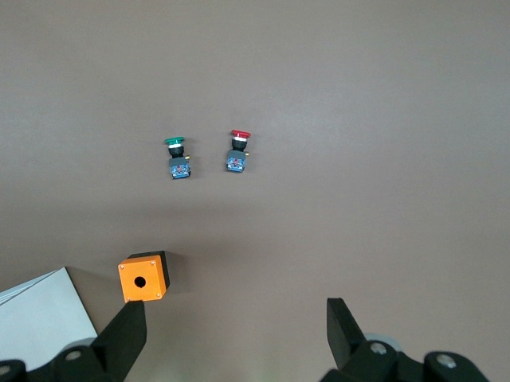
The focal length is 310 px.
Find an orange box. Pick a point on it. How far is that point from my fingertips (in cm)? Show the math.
Where the fingertips would meet: pixel (236, 304), depth ≈ 16.4 cm
Orange box: pixel (143, 276), depth ≈ 57.7 cm
Ahead = object depth - fingertip depth = 57.7 - 16.4 = 41.3 cm
Right of the fingertips ≈ -20.1 cm
Down from the fingertips ≈ 9.9 cm
Total distance = sqrt(ahead^2 + right^2 + down^2) = sqrt(41.3^2 + (-20.1)^2 + 9.9^2) = 47.0 cm
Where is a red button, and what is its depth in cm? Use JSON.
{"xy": [237, 151], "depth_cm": 59.2}
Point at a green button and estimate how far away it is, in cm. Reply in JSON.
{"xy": [177, 157], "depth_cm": 59.6}
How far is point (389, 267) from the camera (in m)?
0.647
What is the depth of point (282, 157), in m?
0.618
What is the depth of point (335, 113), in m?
0.608
